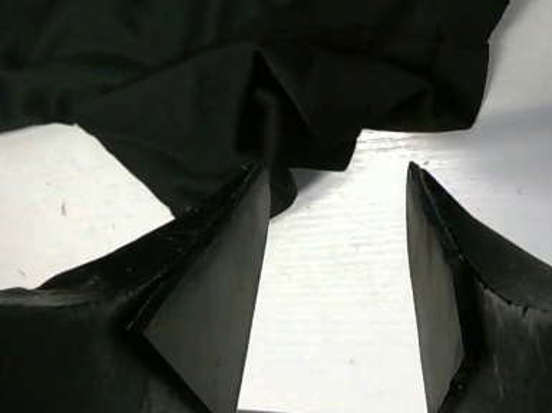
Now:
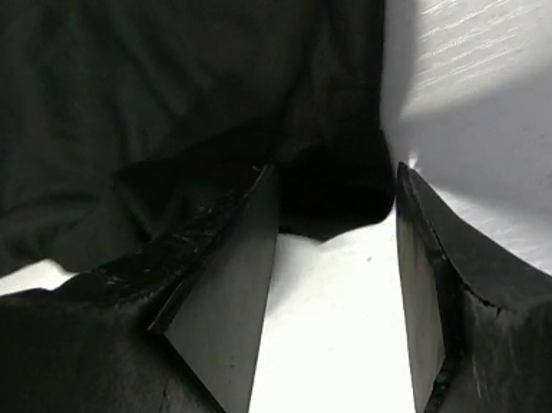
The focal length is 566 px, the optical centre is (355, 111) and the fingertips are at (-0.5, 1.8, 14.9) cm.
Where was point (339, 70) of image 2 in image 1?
out of view
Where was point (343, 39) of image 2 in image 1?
out of view
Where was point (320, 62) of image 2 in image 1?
out of view
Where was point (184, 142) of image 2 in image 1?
[273, 26]
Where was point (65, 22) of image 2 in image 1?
out of view
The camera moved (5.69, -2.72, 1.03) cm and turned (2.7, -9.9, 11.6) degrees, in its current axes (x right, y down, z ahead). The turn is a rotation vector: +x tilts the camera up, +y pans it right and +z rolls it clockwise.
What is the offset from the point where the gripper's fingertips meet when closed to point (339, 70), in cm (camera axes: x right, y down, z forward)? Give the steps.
In image 1: out of view, so can't triangulate
Depth ≈ 14.9 cm
Right of the camera = (x - centre x) · depth / focal length = (339 - 355) · 14.9 / 566 = -0.4 cm
Down from the camera = (y - centre y) · depth / focal length = (70 - 111) · 14.9 / 566 = -1.1 cm
Offset = (right, down, depth) - fingertips = (-0.4, -1.1, 14.9) - (-0.5, 1.8, 14.9) = (0.1, -2.9, 0.0) cm
Between the fingers? no
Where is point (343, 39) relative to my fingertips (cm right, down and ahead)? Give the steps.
In image 1: out of view, so can't triangulate
Depth ≈ 14.5 cm
Right of the camera = (x - centre x) · depth / focal length = (343 - 355) · 14.5 / 566 = -0.3 cm
Down from the camera = (y - centre y) · depth / focal length = (39 - 111) · 14.5 / 566 = -1.8 cm
Offset = (right, down, depth) - fingertips = (-0.3, -1.8, 14.5) - (-0.5, 1.8, 14.9) = (0.2, -3.6, -0.4) cm
Between the fingers? no
